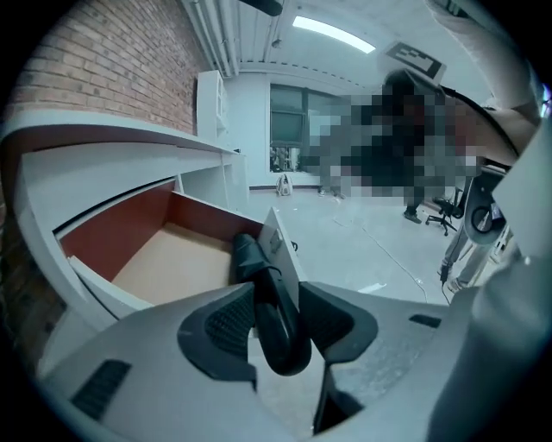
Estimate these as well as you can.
Operator: does the camera sit more than 60 in from the point at (x=300, y=208)
Yes or no?
Robot: yes
Operator: What is the depth value of the point at (x=329, y=245) (inches)? Tell me briefly.
Robot: About 42.2 in from the camera.
Operator: Which is farther out, the point at (x=226, y=206) or the point at (x=184, y=151)? Tell me briefly.
Robot: Farther: the point at (x=226, y=206)
Operator: Can you tell if the point at (x=374, y=247) is more than 30 in away from the camera? Yes or no?
Robot: yes
Operator: What's the camera's distance to the point at (x=244, y=145) (inches)? Tell me briefly.
Robot: Around 98.9 in.
